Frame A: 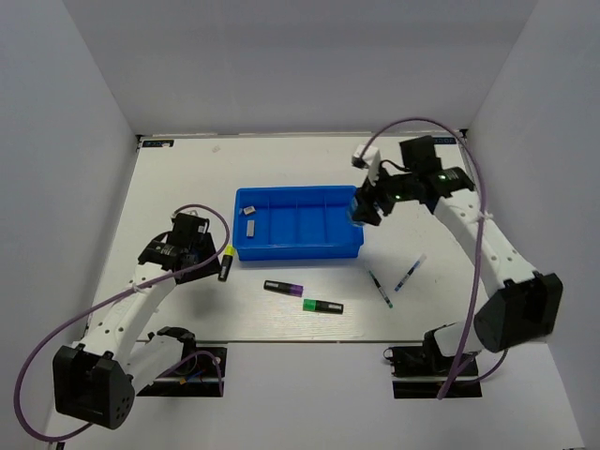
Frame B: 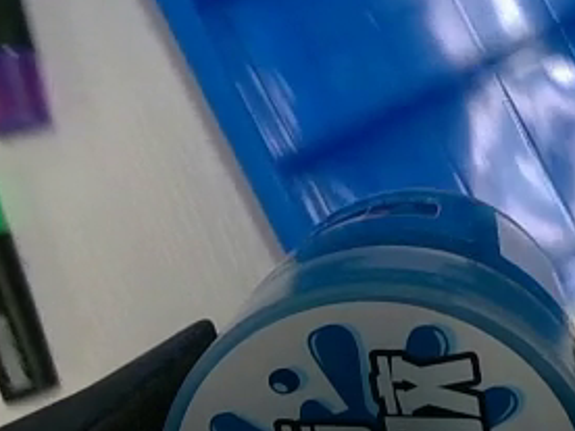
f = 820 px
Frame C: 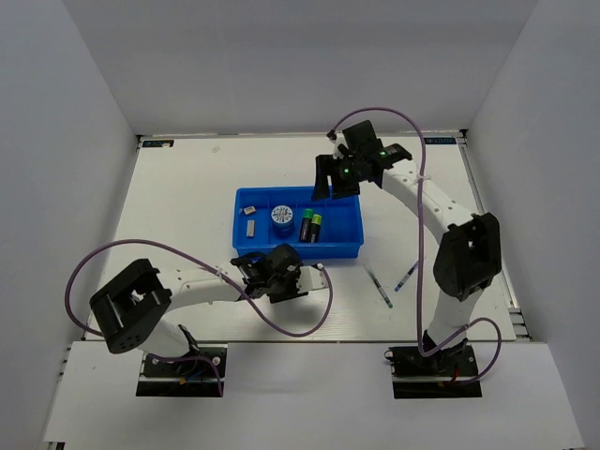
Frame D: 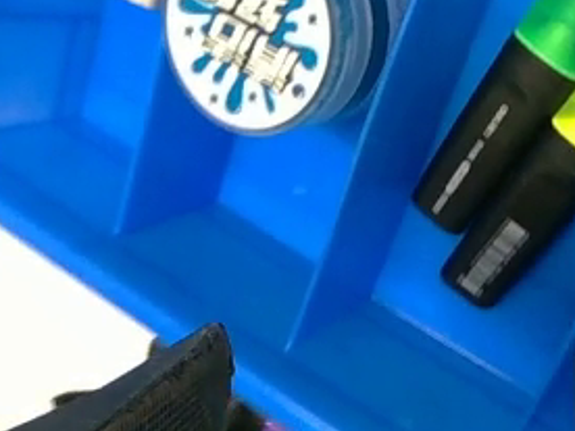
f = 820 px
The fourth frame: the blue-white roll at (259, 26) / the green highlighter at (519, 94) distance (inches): 3.3
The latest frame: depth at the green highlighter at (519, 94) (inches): 10.2
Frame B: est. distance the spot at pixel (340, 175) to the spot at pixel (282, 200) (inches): 3.1
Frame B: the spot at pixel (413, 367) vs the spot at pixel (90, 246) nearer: spot at pixel (413, 367)
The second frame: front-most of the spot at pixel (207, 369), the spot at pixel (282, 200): spot at pixel (207, 369)
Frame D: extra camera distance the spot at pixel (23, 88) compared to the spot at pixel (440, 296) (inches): 2.0
